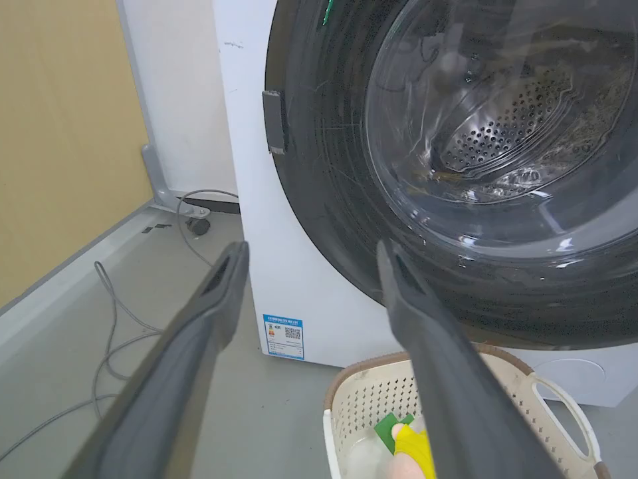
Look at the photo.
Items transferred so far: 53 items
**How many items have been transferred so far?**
So far, 53 items have been transferred.

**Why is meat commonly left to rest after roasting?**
Resting allows the juices to redistribute, so that the meat remains moist when it is carved.

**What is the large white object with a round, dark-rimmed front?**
A washing machine

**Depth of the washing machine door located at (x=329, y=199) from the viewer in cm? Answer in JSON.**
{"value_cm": 37.3}

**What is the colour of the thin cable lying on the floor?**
Grey

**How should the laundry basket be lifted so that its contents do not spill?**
By its handles, kept level

